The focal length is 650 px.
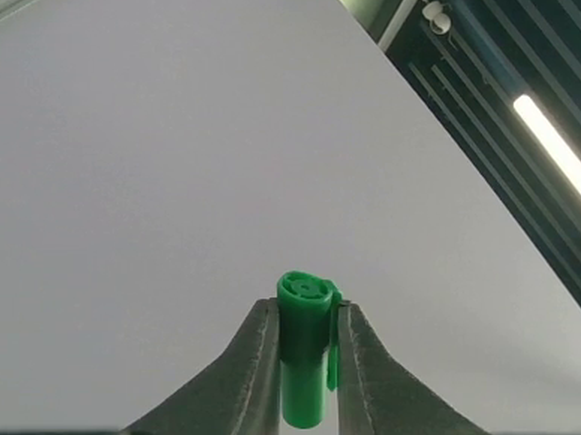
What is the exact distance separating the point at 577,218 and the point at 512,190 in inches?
13.05

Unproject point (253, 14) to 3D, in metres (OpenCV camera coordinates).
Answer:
(-0.053, -0.300, 0.959)

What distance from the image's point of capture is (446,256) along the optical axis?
0.921 metres

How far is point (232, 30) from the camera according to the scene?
95.0cm

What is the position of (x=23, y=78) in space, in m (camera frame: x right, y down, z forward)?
(-0.362, -0.189, 0.895)

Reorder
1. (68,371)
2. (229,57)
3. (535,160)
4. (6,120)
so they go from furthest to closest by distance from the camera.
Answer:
(535,160) → (229,57) → (6,120) → (68,371)

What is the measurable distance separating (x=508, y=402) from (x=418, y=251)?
24.9 centimetres

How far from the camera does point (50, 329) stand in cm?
83.4

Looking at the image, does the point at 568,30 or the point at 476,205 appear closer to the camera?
the point at 476,205

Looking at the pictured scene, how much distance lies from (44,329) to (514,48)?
2254 mm

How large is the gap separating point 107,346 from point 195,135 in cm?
30.9

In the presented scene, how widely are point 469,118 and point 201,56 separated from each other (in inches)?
89.28

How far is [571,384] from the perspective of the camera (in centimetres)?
90.9

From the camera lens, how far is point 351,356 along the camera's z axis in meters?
0.106

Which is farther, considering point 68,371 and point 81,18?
point 81,18

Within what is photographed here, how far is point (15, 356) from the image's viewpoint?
822 millimetres

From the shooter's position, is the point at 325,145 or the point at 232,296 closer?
the point at 232,296

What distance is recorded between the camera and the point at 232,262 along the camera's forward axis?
2.894 ft

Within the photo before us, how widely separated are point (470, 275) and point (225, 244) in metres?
0.355

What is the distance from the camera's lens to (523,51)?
2518 mm

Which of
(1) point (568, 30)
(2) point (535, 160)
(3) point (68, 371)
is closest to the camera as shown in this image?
(3) point (68, 371)

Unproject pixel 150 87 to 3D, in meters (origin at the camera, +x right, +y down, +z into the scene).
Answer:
(-0.195, -0.182, 0.916)

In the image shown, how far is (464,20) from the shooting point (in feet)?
8.669
